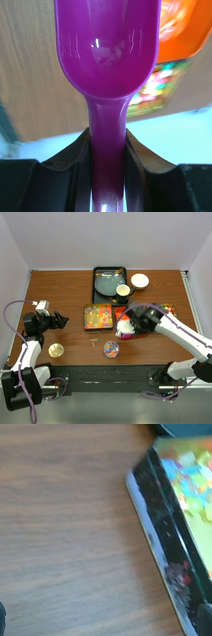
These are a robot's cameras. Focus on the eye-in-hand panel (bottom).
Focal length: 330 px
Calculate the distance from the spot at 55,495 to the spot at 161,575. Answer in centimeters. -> Roughly 11.5 cm in a straight line.
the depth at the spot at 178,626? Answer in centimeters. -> 28.0 cm.
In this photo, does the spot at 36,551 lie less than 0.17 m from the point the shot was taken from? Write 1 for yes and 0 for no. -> 0
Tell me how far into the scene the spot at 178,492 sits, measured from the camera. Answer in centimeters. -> I'd say 31.8 cm.
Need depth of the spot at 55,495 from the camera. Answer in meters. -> Depth: 0.285 m.
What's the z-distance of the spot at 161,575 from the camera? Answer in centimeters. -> The camera is 29.3 cm from the spot at 161,575.
